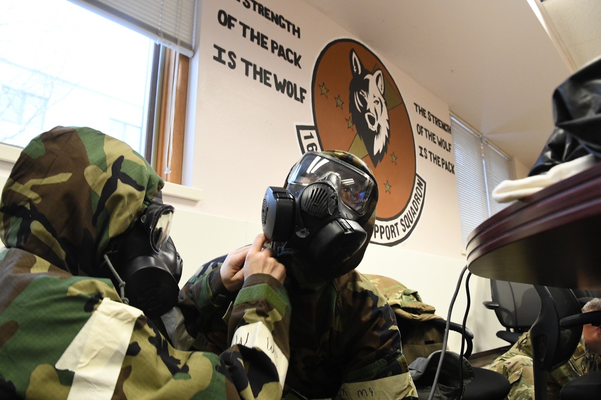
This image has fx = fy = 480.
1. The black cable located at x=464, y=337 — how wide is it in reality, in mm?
Best guess: 7 mm.
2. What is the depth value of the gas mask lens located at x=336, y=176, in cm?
The depth is 99.5 cm.
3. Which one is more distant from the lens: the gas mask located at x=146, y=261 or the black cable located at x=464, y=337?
Looks like the black cable.
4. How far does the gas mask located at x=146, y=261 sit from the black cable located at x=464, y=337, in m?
0.920 m
